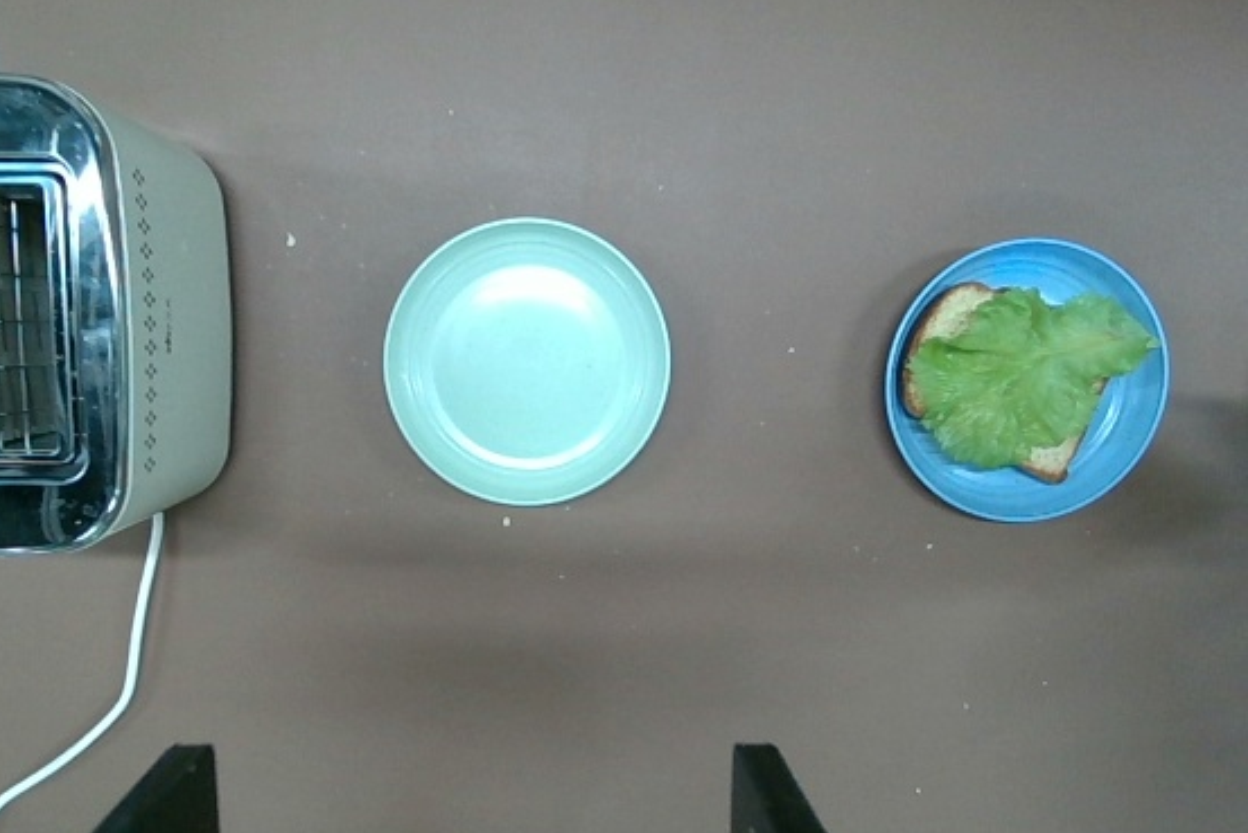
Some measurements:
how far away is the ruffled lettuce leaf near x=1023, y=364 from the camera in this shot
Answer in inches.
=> Maybe 23.3 in.
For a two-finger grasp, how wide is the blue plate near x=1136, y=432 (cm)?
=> Roughly 19.8 cm.
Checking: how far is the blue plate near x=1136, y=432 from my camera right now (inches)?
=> Its depth is about 23.9 in.
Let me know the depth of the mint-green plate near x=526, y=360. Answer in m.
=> I'd say 0.622 m.
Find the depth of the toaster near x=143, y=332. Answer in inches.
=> Looks like 18.7 in.
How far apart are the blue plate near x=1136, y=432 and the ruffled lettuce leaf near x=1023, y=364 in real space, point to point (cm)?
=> Somewhere around 10.2 cm.
